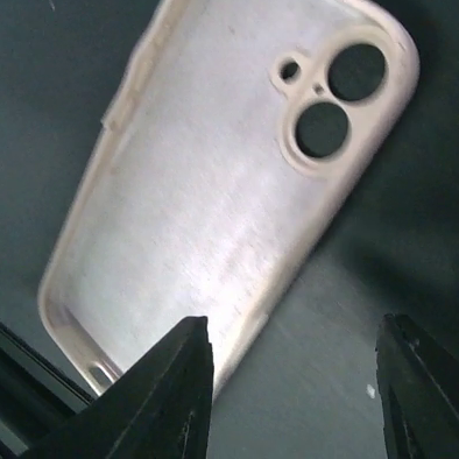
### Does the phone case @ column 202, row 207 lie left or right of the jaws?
left

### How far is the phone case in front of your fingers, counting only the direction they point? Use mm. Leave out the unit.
55

